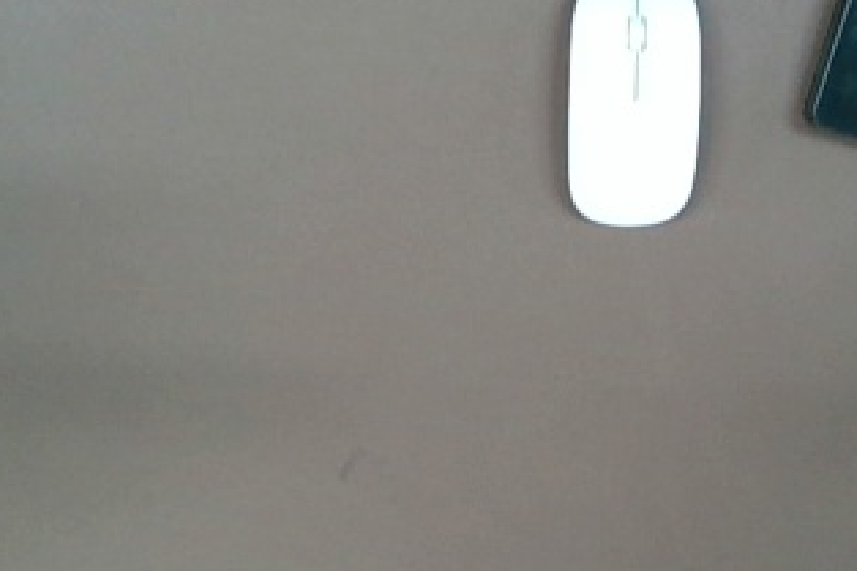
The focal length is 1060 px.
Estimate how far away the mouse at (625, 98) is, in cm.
46.1
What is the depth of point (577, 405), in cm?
51.9
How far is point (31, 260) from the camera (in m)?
0.505
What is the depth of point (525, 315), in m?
0.509
